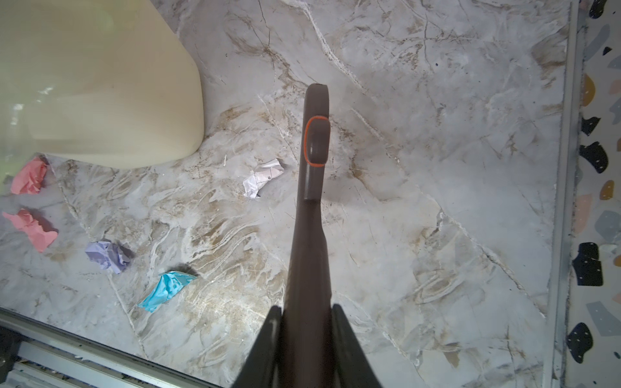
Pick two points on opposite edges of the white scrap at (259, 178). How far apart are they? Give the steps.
Actual size ≈ 7.1 cm
Opposite edges: (244, 193), (279, 161)
Size in the image = √((279 - 244)² + (193 - 161)²) = 47 px
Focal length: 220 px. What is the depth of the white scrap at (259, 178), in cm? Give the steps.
Depth = focal length · actual size / size in the image = 220 · 7.1 / 47 = 33.2 cm
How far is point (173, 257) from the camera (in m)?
0.349
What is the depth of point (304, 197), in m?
0.145
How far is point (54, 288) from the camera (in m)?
0.366
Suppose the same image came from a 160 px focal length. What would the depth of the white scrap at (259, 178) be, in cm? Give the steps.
Depth = focal length · actual size / size in the image = 160 · 7.1 / 47 = 24.2 cm
